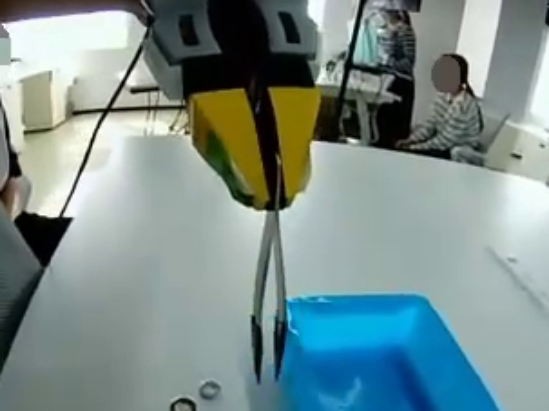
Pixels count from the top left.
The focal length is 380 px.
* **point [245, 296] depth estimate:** 13.5 inches.
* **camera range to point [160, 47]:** 5.9 inches.
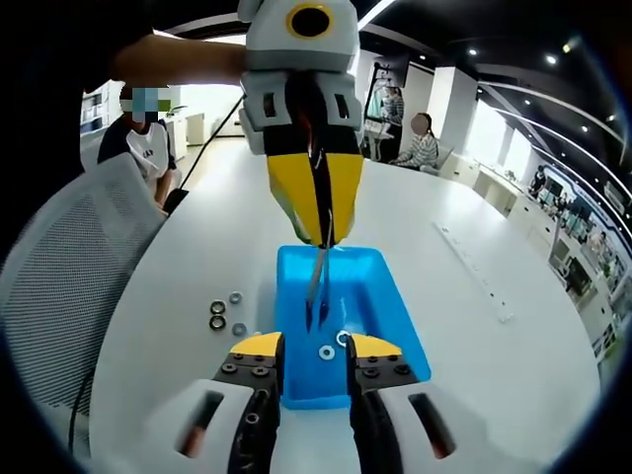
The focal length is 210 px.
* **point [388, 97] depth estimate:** 63.0 inches.
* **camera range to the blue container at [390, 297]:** 8.1 inches.
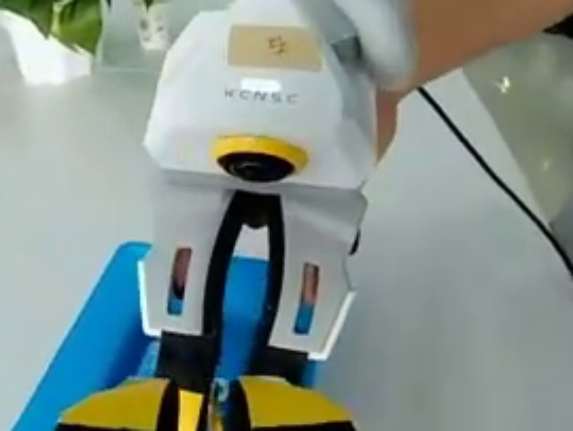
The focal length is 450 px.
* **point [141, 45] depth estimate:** 27.5 inches.
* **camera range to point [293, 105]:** 4.4 inches.
